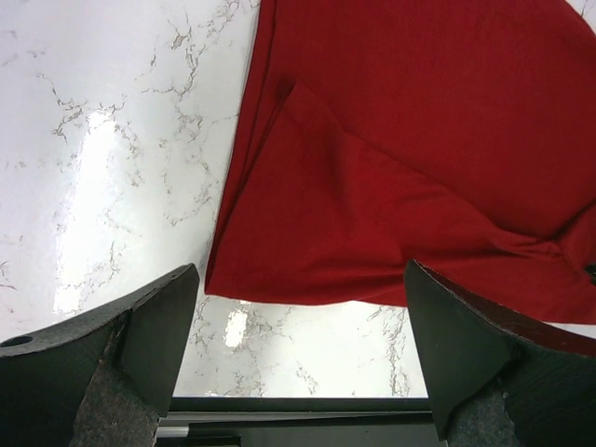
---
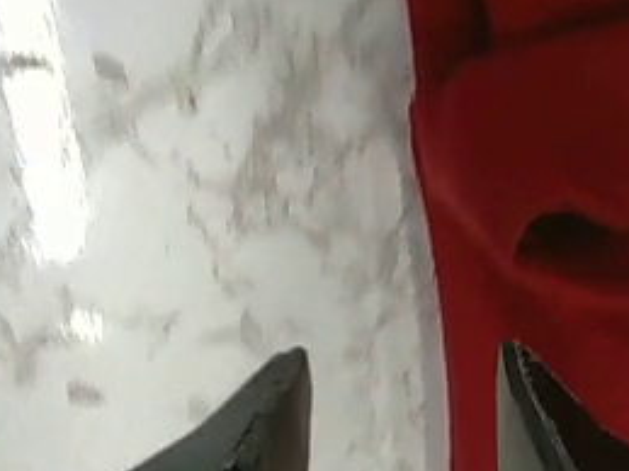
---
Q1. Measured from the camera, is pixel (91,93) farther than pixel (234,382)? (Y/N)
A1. N

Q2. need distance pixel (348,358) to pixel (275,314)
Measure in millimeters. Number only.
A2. 26

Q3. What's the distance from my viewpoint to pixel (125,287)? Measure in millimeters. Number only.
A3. 256

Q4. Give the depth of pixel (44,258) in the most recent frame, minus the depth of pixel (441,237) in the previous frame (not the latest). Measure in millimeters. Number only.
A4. -115

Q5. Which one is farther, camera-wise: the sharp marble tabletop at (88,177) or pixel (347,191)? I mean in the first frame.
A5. pixel (347,191)

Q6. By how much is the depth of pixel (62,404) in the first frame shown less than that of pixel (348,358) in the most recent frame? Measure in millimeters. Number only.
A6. 207

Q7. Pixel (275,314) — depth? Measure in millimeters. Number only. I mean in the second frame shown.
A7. 264

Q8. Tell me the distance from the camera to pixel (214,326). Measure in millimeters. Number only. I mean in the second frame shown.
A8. 264

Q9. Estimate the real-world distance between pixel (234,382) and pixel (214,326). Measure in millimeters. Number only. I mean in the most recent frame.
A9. 19

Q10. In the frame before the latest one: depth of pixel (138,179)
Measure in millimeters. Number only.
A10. 260

